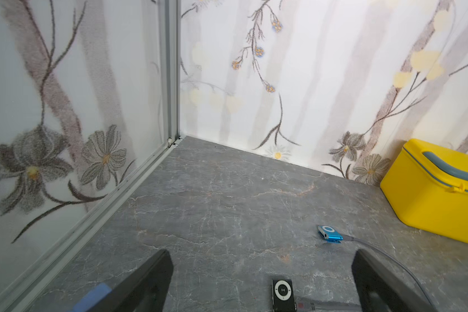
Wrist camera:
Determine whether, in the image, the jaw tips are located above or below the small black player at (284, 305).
above
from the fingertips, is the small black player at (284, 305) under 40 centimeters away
yep
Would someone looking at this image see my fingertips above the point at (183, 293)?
yep
